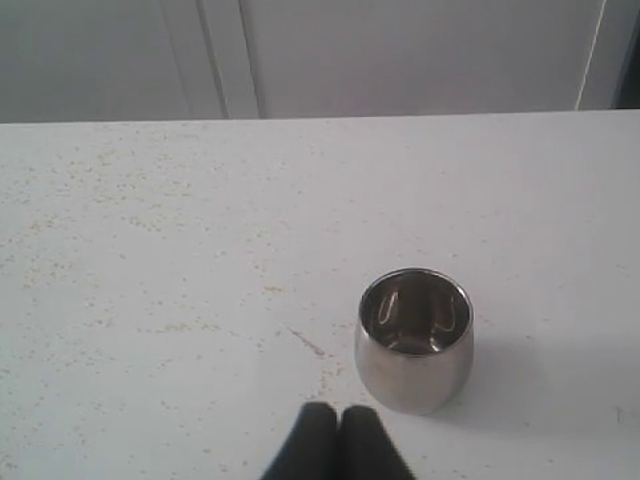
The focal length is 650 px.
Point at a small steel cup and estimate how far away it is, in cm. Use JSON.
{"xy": [415, 313], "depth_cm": 45.4}
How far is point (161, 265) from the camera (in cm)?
55.1
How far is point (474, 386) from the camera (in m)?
0.450
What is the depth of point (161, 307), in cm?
52.0
